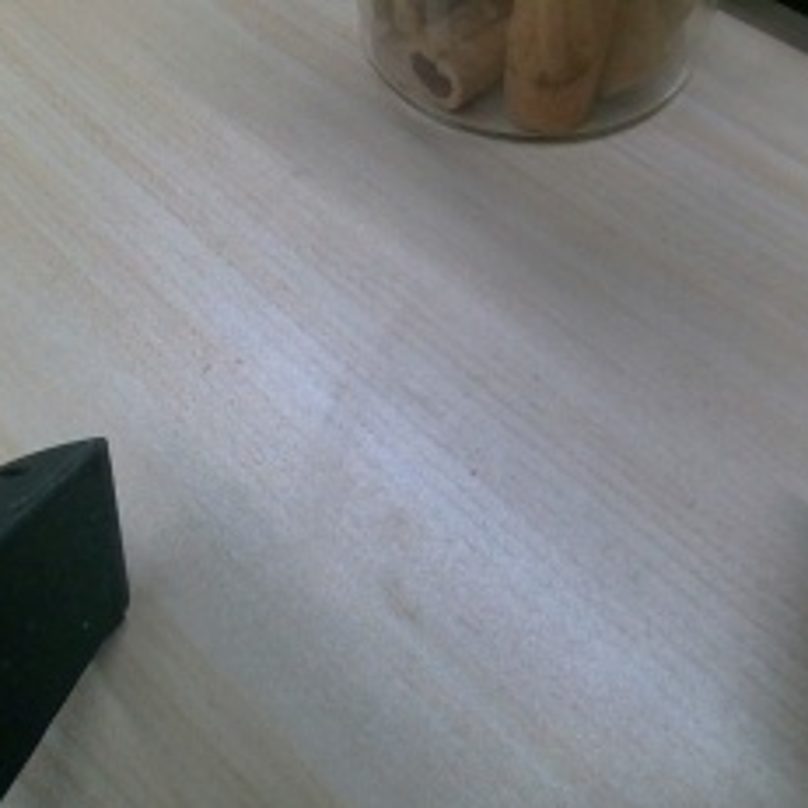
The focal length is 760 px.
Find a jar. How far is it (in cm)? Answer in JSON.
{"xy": [522, 68], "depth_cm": 12.1}
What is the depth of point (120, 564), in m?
0.084
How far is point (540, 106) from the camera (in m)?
0.126
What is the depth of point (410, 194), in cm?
12.7
